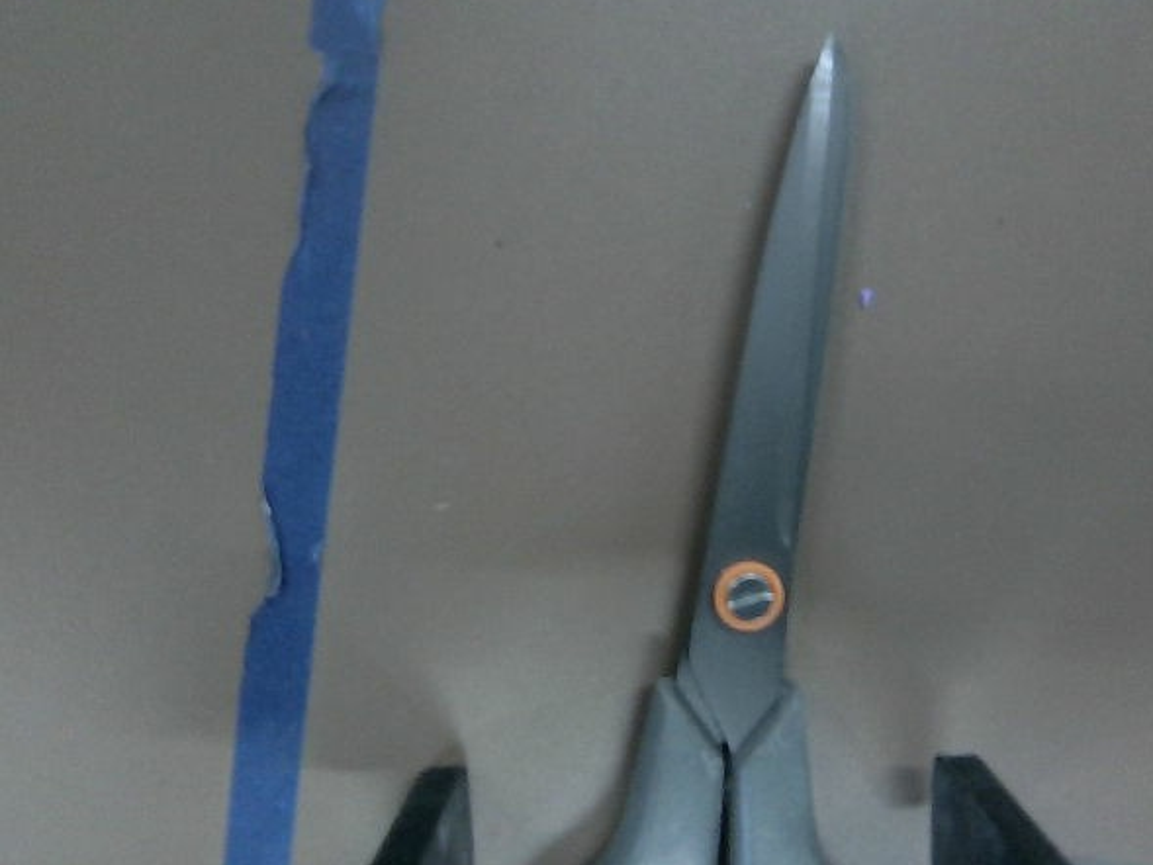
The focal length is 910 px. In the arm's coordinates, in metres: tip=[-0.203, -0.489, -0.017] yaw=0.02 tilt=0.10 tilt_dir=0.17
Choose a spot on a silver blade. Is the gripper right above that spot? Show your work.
Silver blade: at (733, 666)
Spot straight below the gripper: (698, 790)
Gap right in the picture ≈ 0.003 m
Gap up in the picture ≈ 0.029 m
Picture right, in the arm's axes = (cos(yaw), sin(yaw)) = (cos(0.02), sin(0.02)) = (1.000, 0.020)
Picture up, in the arm's axes = (-sin(yaw), cos(yaw)) = (-0.020, 1.000)
Move = gap right × picture right + gap up × picture up = 0.003 × (1.000, 0.020) + 0.029 × (-0.020, 1.000) = (0.002, 0.029) m
New position = tip + move = (-0.203, -0.489) + (0.002, 0.029) = (-0.201, -0.460) m
Length of the move = √(0.002² + 0.029²) = 0.029 m
Lined up (within 0.02 m)? 0.029 ≥ 0.02, so no
